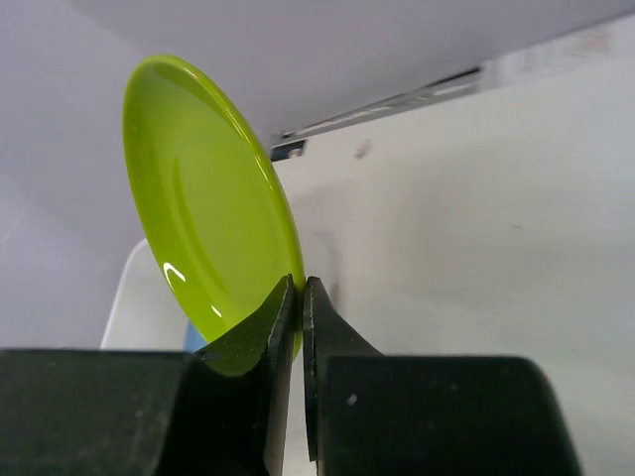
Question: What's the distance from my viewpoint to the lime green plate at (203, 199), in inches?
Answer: 8.0 in

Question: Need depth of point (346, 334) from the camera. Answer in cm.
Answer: 9.0 cm

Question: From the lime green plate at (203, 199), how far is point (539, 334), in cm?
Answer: 28.0 cm

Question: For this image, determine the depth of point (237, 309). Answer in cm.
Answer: 21.4 cm

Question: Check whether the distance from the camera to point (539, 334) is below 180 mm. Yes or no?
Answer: no

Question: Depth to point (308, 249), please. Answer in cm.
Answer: 56.7 cm

